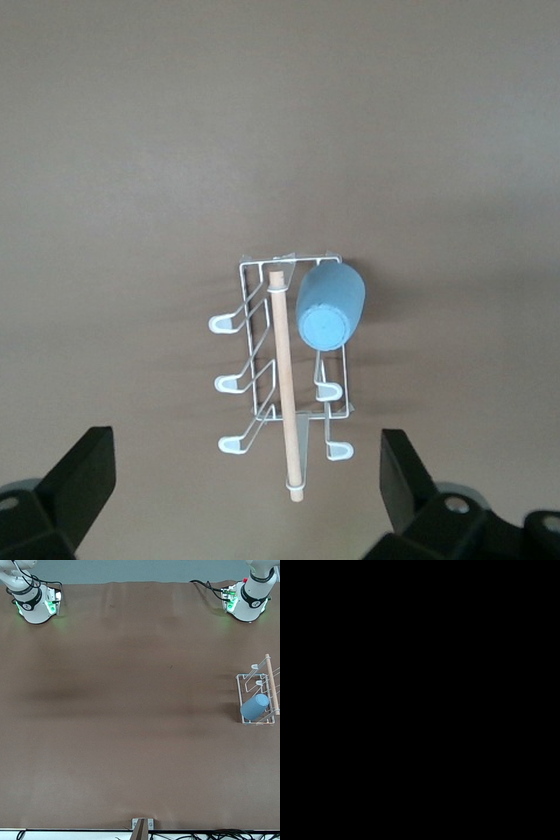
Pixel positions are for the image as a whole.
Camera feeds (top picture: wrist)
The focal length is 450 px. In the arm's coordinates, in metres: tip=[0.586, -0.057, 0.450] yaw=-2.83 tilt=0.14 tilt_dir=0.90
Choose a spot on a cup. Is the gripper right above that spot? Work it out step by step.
Cup: at (330, 307)
Where the gripper would land: (301, 290)
Gap right in the picture ≈ 0.032 m
Gap up in the picture ≈ -0.008 m
Picture right, in the arm's axes = (cos(yaw), sin(yaw)) = (cos(-2.83), sin(-2.83)) = (-0.952, -0.307)
Picture up, in the arm's axes = (-sin(yaw), cos(yaw)) = (0.307, -0.952)
Move = gap right · picture right + gap up · picture up = 0.032 · (-0.952, -0.307) + (-0.008) · (0.307, -0.952) = (-0.033, -0.002) m
Target = tip + move = (0.586, -0.057) + (-0.033, -0.002) = (0.553, -0.059) m
Distance to move = √((-0.033)² + (-0.002)²) = 0.033 m
Lined up (within 0.02 m)? 0.033 ≥ 0.02, so no
